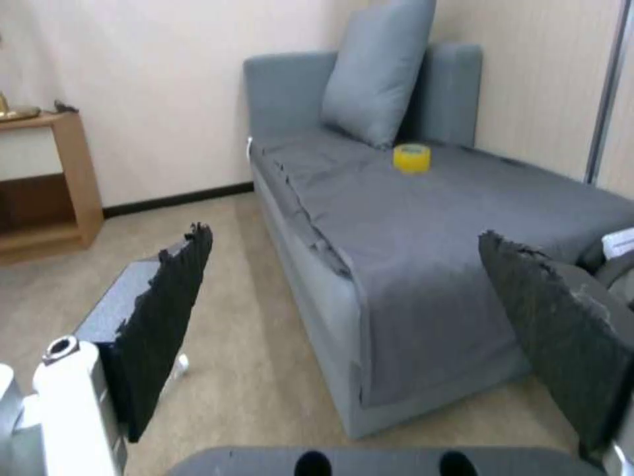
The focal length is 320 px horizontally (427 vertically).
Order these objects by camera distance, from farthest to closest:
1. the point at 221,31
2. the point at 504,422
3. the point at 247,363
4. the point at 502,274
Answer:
the point at 221,31 → the point at 247,363 → the point at 504,422 → the point at 502,274

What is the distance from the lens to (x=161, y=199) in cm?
181.6

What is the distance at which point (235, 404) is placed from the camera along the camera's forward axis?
0.79m

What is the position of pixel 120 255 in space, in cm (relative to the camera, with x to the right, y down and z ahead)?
(-86.1, 5.5, 139.8)

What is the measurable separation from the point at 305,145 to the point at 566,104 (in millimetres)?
866

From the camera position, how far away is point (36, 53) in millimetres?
1485

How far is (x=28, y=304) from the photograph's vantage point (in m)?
1.14

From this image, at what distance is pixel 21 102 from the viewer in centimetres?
150.9

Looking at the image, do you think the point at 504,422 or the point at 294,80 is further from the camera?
the point at 294,80

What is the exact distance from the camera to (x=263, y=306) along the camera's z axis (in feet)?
3.57

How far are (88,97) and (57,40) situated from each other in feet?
0.68

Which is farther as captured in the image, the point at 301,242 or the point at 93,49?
the point at 93,49

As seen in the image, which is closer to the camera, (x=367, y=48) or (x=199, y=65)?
(x=367, y=48)

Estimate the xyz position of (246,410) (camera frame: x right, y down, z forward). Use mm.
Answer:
(-172, 310, 770)

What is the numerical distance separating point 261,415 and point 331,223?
1.239ft

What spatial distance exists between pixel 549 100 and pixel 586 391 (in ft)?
3.73

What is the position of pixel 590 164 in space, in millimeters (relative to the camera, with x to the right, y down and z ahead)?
(746, -153, 873)

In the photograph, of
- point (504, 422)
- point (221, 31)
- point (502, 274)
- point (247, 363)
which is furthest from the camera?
point (221, 31)

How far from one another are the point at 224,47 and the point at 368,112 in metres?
0.93

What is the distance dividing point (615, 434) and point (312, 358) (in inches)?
33.67

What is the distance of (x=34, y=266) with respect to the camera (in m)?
1.35

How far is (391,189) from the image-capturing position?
35.13 inches

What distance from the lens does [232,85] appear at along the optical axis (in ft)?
5.85
